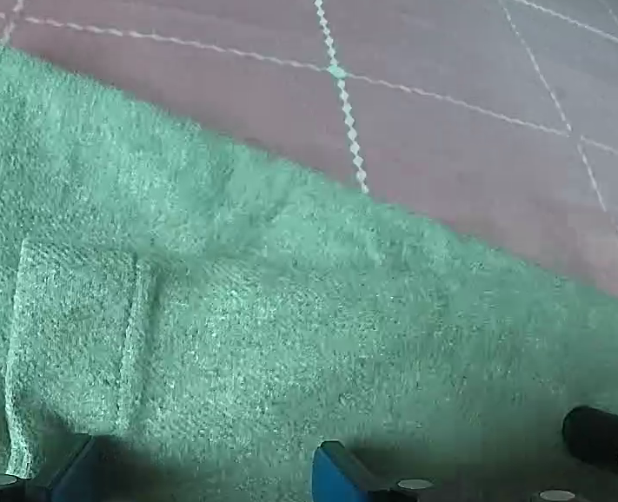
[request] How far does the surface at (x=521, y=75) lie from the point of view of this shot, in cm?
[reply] approx. 39.3 cm
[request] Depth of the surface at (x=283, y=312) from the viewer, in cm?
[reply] approx. 19.1 cm
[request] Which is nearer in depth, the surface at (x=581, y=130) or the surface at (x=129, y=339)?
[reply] the surface at (x=129, y=339)
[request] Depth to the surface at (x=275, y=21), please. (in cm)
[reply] approx. 31.6 cm
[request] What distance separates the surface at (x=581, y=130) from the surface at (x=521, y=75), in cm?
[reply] approx. 5.2 cm
